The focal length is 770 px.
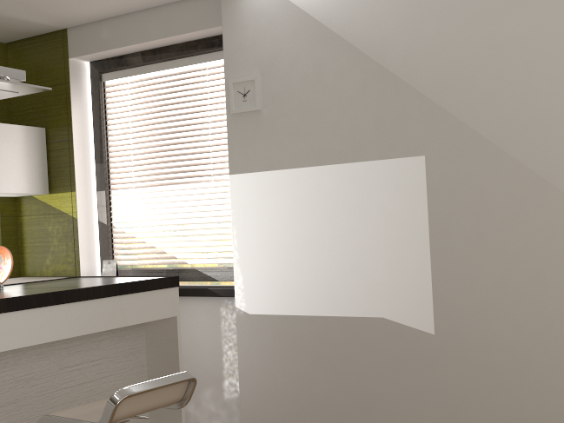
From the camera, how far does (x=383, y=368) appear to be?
12.4 ft

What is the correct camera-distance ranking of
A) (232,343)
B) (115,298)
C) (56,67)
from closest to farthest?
(115,298), (232,343), (56,67)

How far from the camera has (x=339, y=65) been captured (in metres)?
3.87

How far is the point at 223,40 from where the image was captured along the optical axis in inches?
166

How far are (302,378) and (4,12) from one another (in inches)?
106

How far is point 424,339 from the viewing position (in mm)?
3662

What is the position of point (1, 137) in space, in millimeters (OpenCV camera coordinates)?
(-1722, -454, 4681)

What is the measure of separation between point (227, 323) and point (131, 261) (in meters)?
0.95

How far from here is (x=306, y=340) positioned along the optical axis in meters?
3.97

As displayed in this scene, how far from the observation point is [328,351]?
3.91 meters

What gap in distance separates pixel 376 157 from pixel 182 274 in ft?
5.04

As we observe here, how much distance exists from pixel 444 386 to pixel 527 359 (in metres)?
0.40

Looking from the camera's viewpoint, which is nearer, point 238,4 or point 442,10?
point 442,10

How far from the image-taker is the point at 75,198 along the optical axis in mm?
4901

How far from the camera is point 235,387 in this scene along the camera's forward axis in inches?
170

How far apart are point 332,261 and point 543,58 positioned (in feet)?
4.40

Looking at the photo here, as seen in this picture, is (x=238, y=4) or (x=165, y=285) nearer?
(x=165, y=285)

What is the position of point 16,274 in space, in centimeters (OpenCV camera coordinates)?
(-180, 42, 513)

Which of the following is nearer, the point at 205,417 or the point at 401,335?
the point at 401,335

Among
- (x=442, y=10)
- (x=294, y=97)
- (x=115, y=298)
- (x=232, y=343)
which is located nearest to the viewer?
(x=115, y=298)

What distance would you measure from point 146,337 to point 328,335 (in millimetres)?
919

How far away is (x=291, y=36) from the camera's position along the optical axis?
4.00m

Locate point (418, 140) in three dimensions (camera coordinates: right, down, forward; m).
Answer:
(0.64, -0.33, 3.68)
